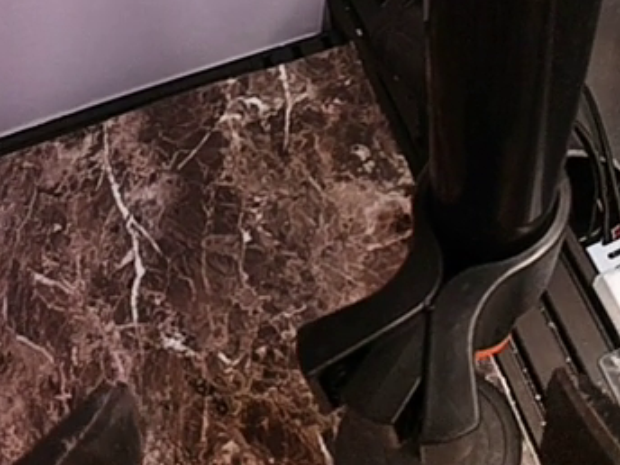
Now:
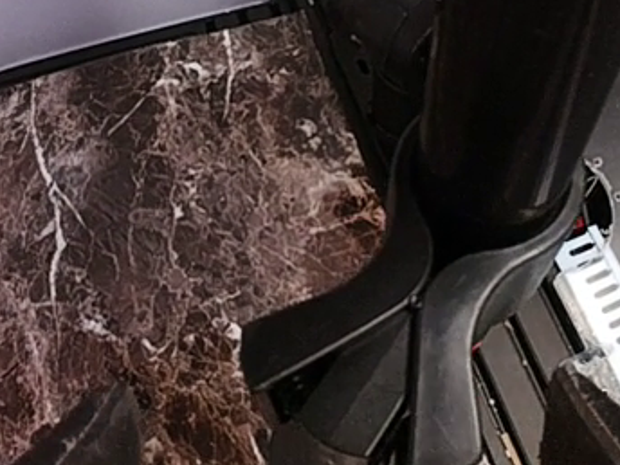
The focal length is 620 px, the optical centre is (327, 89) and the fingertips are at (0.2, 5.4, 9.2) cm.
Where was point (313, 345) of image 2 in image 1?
[349, 341]
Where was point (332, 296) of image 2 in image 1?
[364, 303]
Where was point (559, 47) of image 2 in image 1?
[519, 114]
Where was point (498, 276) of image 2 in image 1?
[496, 282]
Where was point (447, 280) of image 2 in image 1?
[454, 287]
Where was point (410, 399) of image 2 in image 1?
[424, 379]
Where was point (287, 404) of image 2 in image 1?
[333, 388]
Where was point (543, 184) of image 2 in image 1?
[531, 208]
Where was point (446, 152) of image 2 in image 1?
[447, 189]
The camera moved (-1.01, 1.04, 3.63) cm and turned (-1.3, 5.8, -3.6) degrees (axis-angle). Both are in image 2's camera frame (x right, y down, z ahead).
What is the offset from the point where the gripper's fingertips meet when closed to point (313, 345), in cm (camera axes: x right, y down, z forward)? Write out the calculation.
Match in image 1: (349, 341)
Lens distortion: noticeable, but triangulation still works here
With the camera's turn undone = (349, 341) rotated by (1.3, -5.8, 3.6) degrees = (271, 324)
Parallax in x = 271 - 313 = -42 px
Pixels from centre = 271 - 327 = -56 px
Depth = (focal length * move right - pixels from centre * move ahead) / parallax = (620 * (-1.01) - (-56) * 3.63) / (-42) = (-626.2 - (-203.28)) / (-42) = -422.92 / (-42) = 10.1 cm
Right of the camera: about -0.2 cm
Down from the camera: about 4.4 cm
Offset = (right, down, depth) - fingertips = (-0.2, 4.4, 10.1) - (0.2, 5.4, 9.2) = (-0.4, -1.0, 0.9) cm
Between the fingers? maybe
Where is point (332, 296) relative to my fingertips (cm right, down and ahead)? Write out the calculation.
Match in image 1: (364, 303)
Lens distortion: small
With the camera's turn undone = (364, 303) rotated by (1.3, -5.8, 3.6) degrees = (288, 287)
Parallax in x = 288 - 332 = -44 px
Pixels from centre = 288 - 327 = -39 px
Depth = (focal length * move right - pixels from centre * move ahead) / parallax = (620 * (-1.01) - (-39) * 3.63) / (-44) = (-626.2 - (-141.57)) / (-44) = -484.63 / (-44) = 11.0 cm
Right of the camera = (x - centre x) * depth / focal length = (332 - 327) * 11.0 / 620 = 0.1 cm
Down from the camera = (y - centre y) * depth / focal length = (296 - 89) * 11.0 / 620 = 3.7 cm
Offset = (right, down, depth) - fingertips = (0.1, 3.7, 11.0) - (0.2, 5.4, 9.2) = (-0.1, -1.7, 1.8) cm
Between the fingers? no
